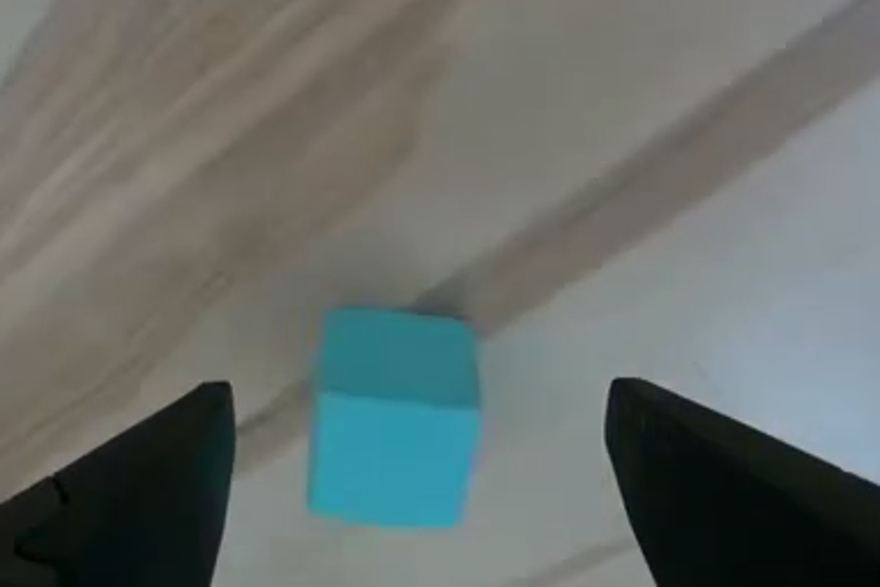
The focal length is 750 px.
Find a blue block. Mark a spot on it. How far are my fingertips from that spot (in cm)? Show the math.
Where the fingertips would meet: at (419, 417), depth ≈ 11.0 cm
Blue block: at (395, 417), depth ≈ 13.5 cm
Forward = object depth - fingertip depth = 13.5 - 11.0 = 2.5 cm
Right of the fingertips ≈ -0.2 cm
Down from the fingertips ≈ 0.4 cm
Total distance = sqrt(forward^2 + right^2 + down^2) = sqrt(2.5^2 + (-0.2)^2 + 0.4^2) = 2.5 cm
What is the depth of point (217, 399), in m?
0.100
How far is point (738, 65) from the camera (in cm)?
13.1
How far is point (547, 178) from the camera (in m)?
0.142
